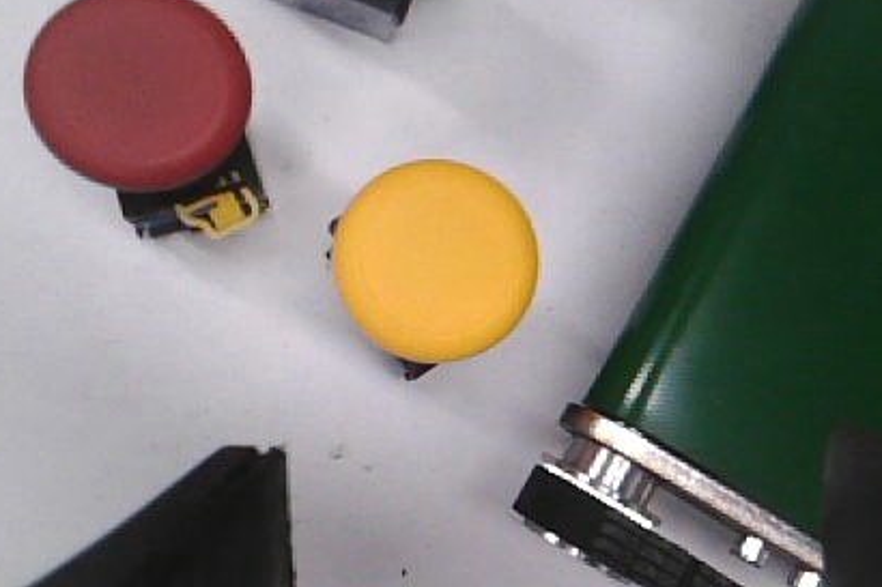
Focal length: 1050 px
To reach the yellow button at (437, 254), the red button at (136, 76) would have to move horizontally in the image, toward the right.
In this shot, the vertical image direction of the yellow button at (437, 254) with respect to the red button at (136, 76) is down.
